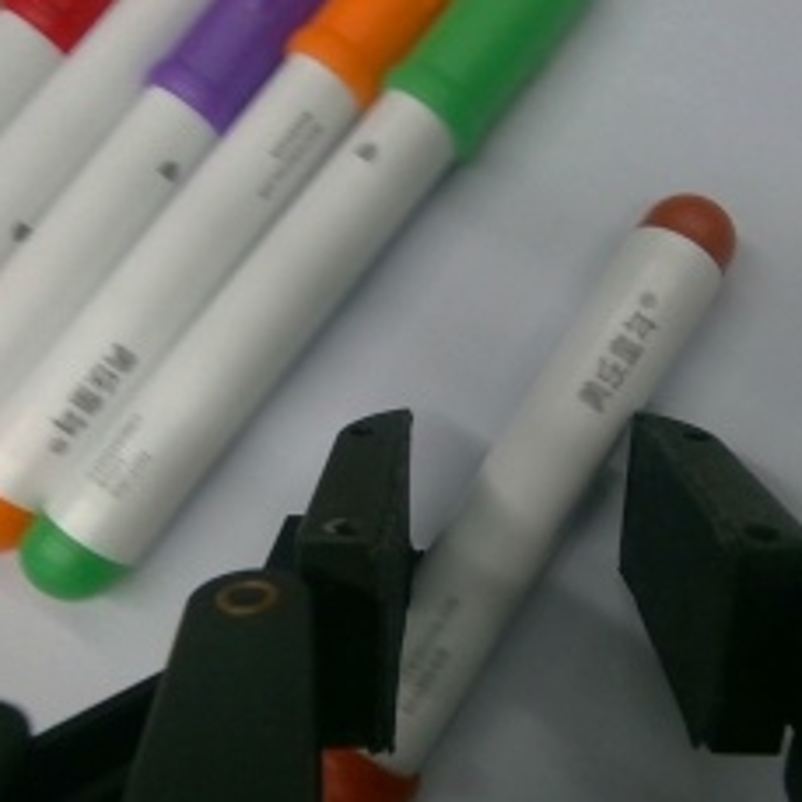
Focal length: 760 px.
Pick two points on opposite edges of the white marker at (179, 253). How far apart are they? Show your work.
Physical size ≈ 1.4 cm
Opposite edges: (152, 231), (220, 286)
Apparent size = √((220 − 152)² + (286 − 231)²) = 87 px
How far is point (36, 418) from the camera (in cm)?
11.1
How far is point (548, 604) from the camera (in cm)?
11.2
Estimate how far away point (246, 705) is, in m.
0.053
